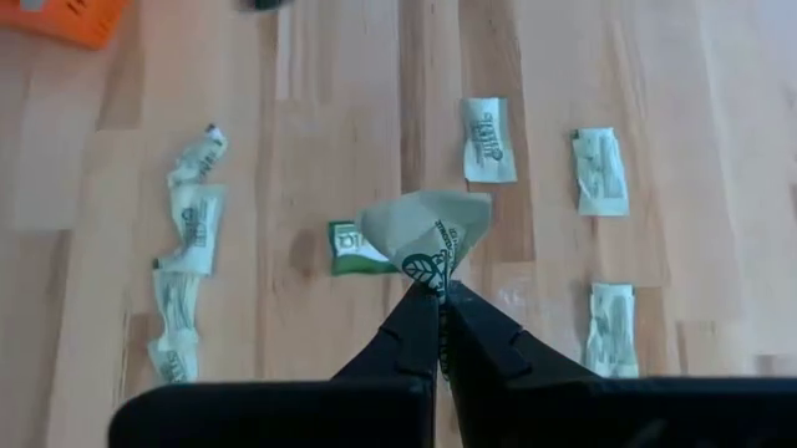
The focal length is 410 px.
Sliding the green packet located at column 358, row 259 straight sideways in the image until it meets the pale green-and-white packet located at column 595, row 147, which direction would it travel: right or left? right
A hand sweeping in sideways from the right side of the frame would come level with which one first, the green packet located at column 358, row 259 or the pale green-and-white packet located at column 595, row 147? the pale green-and-white packet
